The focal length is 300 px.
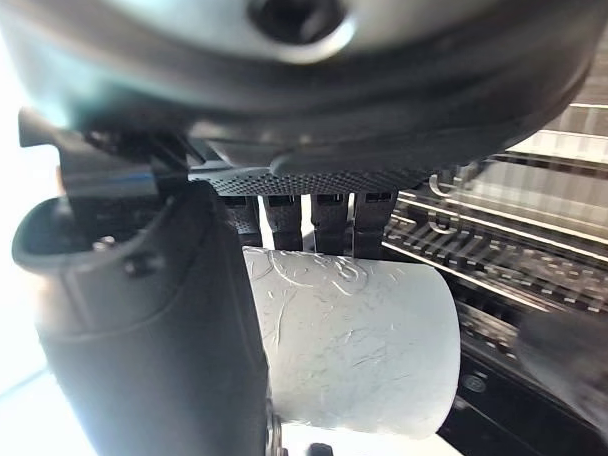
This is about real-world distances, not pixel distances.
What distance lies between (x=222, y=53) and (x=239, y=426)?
0.249 feet

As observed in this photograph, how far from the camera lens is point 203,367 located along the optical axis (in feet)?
0.195

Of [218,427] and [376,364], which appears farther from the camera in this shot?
[376,364]

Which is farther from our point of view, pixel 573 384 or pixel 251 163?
pixel 573 384

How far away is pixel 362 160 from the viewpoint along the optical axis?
0.066 metres

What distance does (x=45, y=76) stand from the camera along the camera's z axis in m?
0.049

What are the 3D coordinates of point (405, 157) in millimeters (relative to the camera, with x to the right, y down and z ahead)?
(22, -15, 66)

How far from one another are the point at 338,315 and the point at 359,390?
23 millimetres

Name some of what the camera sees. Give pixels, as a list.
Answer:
- white cup [350, 337]

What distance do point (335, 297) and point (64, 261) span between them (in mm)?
78

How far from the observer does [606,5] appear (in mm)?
43

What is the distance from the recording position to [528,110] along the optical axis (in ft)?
0.184

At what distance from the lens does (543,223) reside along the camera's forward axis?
42.8 centimetres

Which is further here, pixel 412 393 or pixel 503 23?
pixel 412 393

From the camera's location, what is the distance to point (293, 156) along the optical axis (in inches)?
2.38

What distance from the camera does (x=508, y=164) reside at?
48.2cm

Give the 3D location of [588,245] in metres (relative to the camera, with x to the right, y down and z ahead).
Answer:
(0.368, 0.023, 0.388)

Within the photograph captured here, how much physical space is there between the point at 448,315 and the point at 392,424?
40mm
